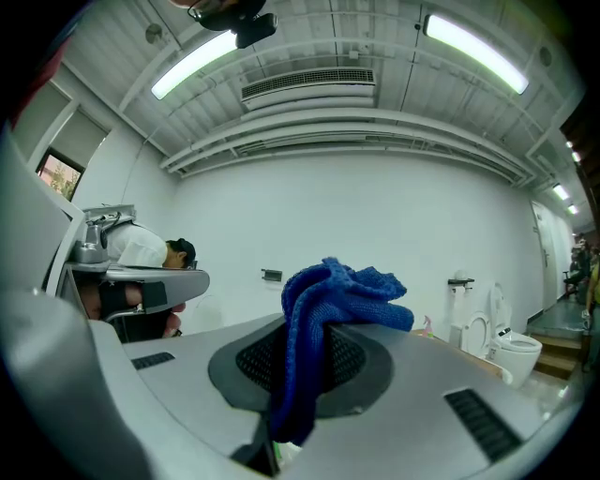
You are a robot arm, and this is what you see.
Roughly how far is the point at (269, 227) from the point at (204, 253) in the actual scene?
0.97 m
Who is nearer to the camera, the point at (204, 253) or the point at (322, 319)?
the point at (322, 319)
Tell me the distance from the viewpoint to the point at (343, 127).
1.31 m
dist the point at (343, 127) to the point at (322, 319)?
1.86 m
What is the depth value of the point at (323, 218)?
1.44 m
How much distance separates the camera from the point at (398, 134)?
1.37 m
